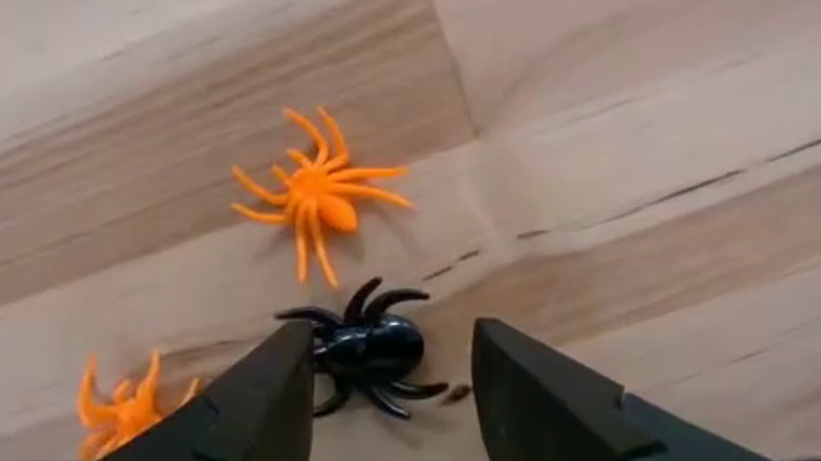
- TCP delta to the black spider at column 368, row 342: 6 mm to the left, 4 mm down and 6 mm forward
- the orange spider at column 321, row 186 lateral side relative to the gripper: Left
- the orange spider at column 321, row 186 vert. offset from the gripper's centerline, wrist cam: 25 mm up
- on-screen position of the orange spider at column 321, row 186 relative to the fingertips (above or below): Above
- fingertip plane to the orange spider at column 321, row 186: 17 mm
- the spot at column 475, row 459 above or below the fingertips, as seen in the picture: Below
